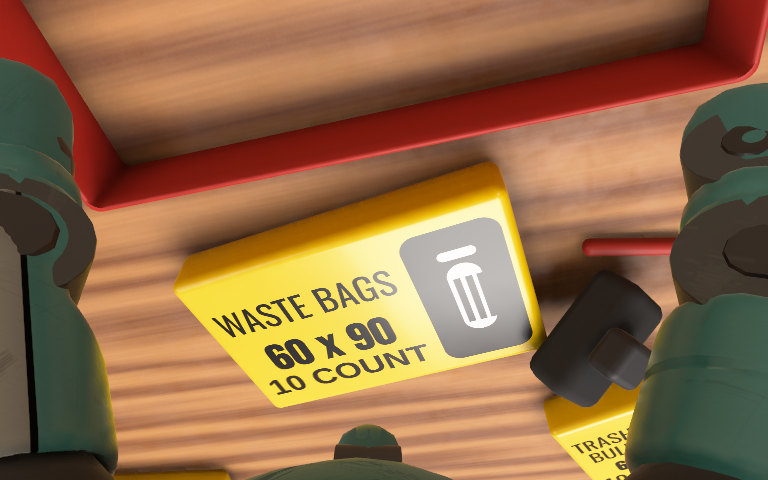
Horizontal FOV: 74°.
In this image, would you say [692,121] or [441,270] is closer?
[692,121]

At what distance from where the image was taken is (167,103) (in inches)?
15.32

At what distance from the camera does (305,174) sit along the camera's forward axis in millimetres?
428

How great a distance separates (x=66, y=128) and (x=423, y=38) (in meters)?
0.303

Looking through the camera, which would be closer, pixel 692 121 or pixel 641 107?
pixel 692 121

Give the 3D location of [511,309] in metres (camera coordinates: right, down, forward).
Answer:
(0.114, 0.062, 0.457)

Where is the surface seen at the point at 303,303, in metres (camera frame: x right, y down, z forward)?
(-0.071, 0.056, 0.453)

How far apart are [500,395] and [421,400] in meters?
0.096

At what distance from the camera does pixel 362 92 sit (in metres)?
0.383

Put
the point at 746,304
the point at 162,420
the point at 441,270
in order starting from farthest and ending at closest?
the point at 162,420, the point at 441,270, the point at 746,304

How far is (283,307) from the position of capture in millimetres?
457

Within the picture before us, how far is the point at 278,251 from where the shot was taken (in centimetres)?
42.5

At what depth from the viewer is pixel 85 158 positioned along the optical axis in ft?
1.241

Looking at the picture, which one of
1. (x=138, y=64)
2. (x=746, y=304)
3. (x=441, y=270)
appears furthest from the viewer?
(x=441, y=270)

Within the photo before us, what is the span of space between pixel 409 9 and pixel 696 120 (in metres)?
0.287

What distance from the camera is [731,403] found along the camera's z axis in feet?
0.185

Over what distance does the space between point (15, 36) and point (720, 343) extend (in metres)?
0.417

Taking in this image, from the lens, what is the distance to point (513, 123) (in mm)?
334

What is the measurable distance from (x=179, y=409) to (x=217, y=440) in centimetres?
8.0

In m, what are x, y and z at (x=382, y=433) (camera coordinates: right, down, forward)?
(-0.001, 0.064, 0.170)

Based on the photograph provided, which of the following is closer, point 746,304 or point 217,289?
point 746,304

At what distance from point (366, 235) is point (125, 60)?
21.7 cm

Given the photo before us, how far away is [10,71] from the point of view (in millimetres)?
89
